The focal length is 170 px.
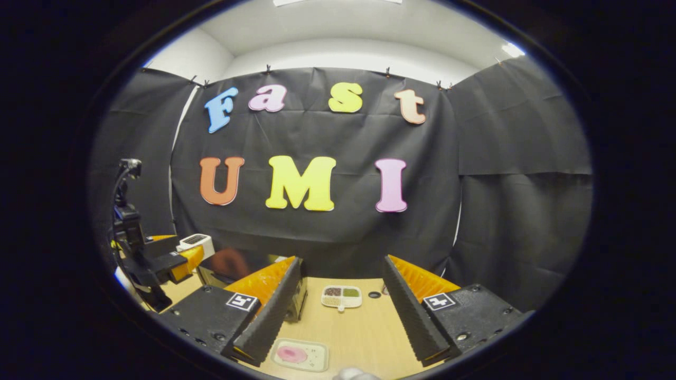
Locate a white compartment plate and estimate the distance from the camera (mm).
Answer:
(341, 296), 545 mm

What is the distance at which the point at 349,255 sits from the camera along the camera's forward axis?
779 millimetres

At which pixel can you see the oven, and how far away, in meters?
(255,263), 0.468 meters

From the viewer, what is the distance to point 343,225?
78.3 centimetres

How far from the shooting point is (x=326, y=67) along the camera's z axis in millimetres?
852

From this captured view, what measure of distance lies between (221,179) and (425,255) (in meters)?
1.181

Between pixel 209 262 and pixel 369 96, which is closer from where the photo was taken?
pixel 209 262

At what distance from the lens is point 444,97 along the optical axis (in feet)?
2.709

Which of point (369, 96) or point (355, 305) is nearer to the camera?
point (355, 305)

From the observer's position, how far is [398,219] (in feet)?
2.592

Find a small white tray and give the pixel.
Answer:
(299, 354)

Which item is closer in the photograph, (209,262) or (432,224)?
(209,262)

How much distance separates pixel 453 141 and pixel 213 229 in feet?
4.760

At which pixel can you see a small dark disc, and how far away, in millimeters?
(374, 295), 569 millimeters

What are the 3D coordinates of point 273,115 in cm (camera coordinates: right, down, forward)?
(-36.7, -49.7, 80.6)

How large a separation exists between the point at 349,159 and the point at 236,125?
2.232 feet

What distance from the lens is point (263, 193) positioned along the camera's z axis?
77.9 centimetres

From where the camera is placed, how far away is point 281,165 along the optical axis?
2.636 feet

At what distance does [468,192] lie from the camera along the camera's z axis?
0.711m

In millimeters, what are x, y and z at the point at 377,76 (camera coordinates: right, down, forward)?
(263, -905, 858)

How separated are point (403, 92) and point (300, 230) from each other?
3.648 ft
